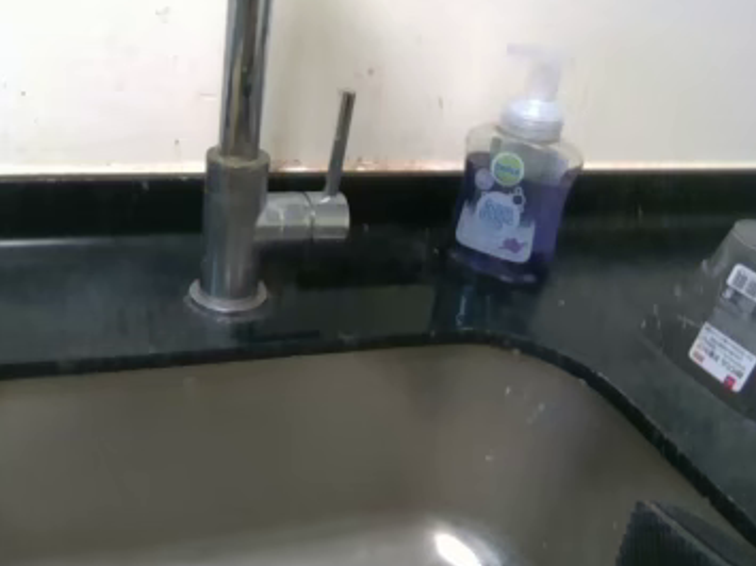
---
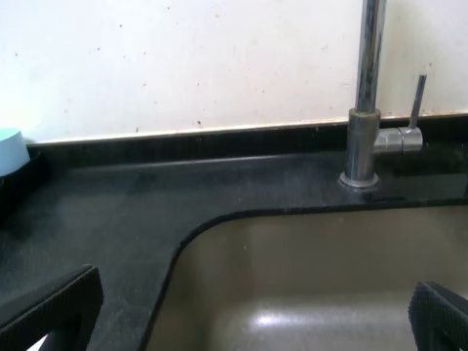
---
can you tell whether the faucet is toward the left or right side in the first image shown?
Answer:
left
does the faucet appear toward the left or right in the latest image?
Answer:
right
